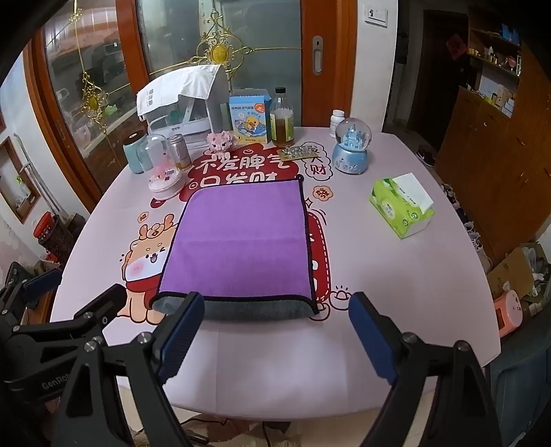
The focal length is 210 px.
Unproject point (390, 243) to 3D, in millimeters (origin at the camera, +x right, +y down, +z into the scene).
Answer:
(242, 16, 402)

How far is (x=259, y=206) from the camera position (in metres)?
0.475

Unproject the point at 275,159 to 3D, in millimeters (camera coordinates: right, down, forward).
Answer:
(-4, -230, 602)

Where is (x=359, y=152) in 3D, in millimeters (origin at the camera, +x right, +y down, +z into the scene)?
(219, -222, 494)

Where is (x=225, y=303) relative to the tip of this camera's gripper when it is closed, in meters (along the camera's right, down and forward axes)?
(-0.082, 0.070, 0.188)

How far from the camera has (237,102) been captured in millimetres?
560

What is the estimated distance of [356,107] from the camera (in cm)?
67.8

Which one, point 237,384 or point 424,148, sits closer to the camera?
point 237,384

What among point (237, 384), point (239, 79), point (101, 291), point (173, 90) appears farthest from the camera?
point (239, 79)

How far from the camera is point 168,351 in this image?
0.226 feet

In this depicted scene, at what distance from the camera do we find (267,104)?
1.847 feet

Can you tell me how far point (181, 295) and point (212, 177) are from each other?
0.359m

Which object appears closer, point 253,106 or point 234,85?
point 253,106

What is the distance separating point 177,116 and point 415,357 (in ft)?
2.643

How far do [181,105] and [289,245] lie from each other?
587 mm

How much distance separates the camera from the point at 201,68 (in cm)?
48.7

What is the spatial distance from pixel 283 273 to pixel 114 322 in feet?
1.200

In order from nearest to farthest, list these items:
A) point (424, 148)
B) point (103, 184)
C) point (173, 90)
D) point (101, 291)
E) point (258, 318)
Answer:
point (258, 318) < point (101, 291) < point (173, 90) < point (103, 184) < point (424, 148)

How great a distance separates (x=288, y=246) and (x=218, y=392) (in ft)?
0.959

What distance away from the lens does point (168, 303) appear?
12.63 inches

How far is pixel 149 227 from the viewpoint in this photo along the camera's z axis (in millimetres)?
461

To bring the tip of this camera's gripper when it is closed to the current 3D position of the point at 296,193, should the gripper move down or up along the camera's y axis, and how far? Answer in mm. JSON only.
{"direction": "up", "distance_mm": 141}

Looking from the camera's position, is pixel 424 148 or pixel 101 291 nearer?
pixel 101 291

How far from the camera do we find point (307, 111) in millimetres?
729

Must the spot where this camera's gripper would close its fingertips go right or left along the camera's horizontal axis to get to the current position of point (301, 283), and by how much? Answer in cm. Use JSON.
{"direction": "right", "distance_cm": 4.3}

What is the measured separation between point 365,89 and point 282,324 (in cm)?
83.6

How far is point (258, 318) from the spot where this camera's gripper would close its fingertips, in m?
0.216
